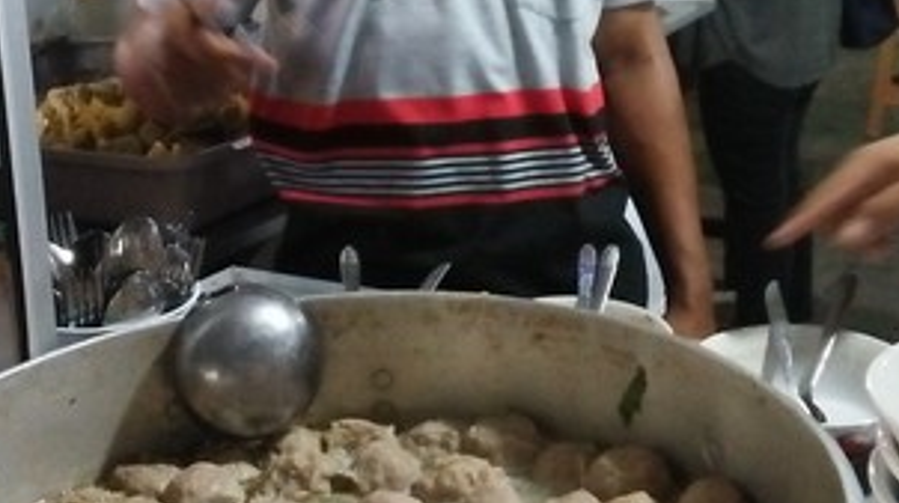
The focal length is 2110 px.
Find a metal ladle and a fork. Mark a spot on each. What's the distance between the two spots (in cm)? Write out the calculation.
Metal ladle: pixel (248, 361), depth: about 146.8 cm
Fork: pixel (75, 272), depth: about 197.5 cm
Offset in the image plane: about 19.7 cm
Depth offset = 197.5 - 146.8 = 50.7 cm
Straight-line distance = sqrt(offset in the image plane^2 + depth offset^2) = sqrt(19.7^2 + 50.7^2) = 54.4 cm
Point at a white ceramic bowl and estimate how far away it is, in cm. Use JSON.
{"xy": [832, 382], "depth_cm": 167.7}
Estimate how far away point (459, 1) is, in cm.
179.2
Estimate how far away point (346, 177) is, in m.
1.809
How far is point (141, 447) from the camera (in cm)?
151.6
